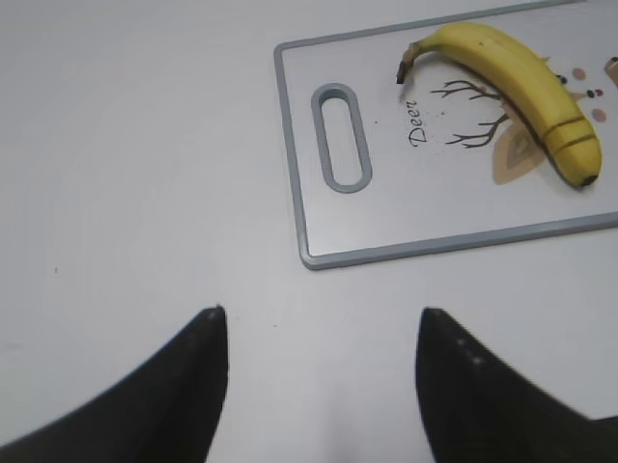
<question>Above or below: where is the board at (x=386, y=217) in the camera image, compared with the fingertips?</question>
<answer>Above</answer>
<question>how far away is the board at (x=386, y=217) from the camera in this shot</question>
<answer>36.5 cm</answer>
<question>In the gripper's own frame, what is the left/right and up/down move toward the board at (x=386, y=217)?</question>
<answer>Right: 5.5 cm; down: 5.6 cm</answer>
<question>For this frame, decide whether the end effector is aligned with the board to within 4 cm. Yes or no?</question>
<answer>No</answer>
